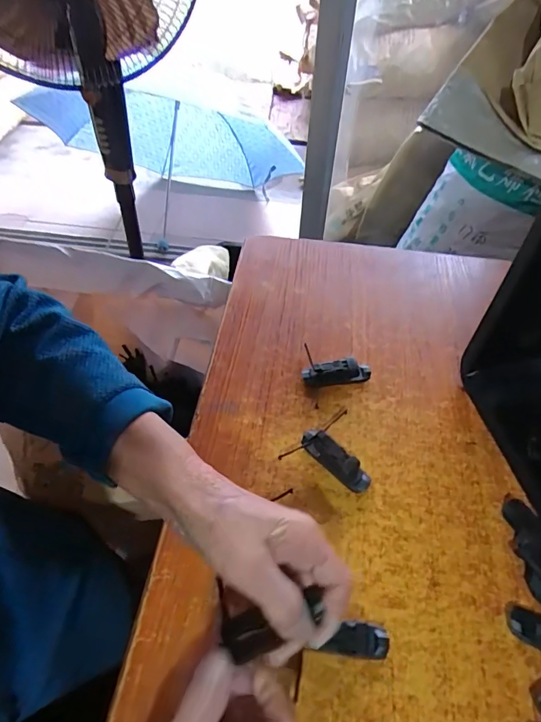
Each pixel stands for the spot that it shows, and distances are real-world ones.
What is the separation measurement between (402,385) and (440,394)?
0.131 feet

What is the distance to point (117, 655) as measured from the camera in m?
0.456

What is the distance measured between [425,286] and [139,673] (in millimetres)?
505

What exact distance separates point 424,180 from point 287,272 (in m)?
0.917

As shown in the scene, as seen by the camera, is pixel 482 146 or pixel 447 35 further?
pixel 447 35

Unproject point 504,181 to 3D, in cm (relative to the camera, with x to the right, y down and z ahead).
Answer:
(48.9, -37.5, 93.7)

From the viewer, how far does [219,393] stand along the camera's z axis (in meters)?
0.470

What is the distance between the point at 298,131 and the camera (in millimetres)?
2170

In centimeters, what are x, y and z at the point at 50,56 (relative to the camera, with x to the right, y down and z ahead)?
(-32.4, -44.8, 66.1)

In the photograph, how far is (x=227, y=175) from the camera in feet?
5.733

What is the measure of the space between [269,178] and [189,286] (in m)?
1.169

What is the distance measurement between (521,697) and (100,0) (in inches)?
37.16

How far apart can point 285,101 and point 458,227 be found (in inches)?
62.48

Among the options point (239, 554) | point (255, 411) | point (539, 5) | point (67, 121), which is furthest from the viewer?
point (67, 121)

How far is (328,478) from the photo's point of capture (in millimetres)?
412

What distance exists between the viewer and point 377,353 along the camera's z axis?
0.515 meters

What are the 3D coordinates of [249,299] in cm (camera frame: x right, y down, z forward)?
(-2.7, -7.9, 57.6)

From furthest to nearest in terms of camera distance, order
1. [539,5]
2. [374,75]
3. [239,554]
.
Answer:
1. [374,75]
2. [539,5]
3. [239,554]

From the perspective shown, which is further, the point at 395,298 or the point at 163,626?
the point at 395,298

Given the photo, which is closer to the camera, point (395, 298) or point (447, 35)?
point (395, 298)

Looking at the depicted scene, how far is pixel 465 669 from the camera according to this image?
32.2cm

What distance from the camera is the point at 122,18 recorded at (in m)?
0.680

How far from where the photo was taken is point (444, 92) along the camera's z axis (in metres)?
0.917
